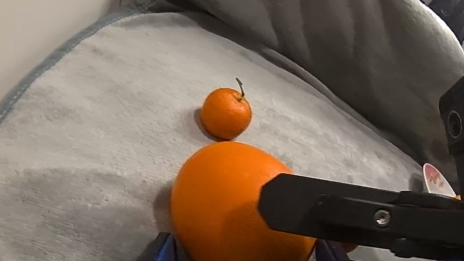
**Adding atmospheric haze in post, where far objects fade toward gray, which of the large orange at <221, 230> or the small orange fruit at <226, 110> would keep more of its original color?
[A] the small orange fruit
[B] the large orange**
B

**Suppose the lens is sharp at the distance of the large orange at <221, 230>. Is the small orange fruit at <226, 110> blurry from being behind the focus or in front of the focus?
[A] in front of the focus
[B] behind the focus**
B

